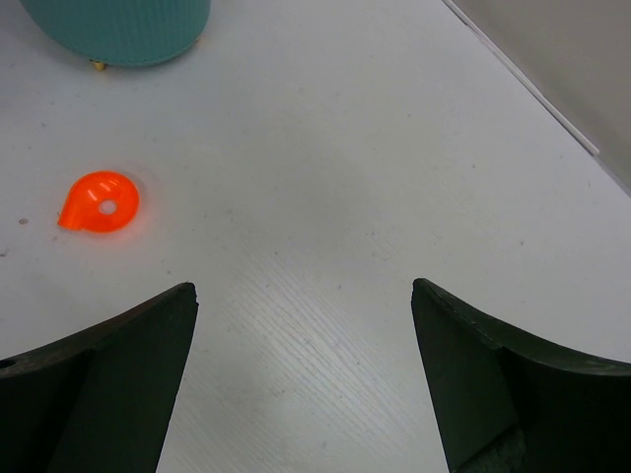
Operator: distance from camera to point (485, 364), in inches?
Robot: Roughly 3.3 inches.
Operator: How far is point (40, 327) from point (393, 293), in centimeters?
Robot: Roughly 26.8 centimeters.
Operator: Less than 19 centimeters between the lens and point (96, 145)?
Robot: No.
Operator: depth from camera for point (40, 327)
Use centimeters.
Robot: Roughly 26.3 centimeters.
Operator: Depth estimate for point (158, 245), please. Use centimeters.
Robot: Roughly 29.8 centimeters.
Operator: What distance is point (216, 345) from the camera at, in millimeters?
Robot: Roughly 290 millimeters.
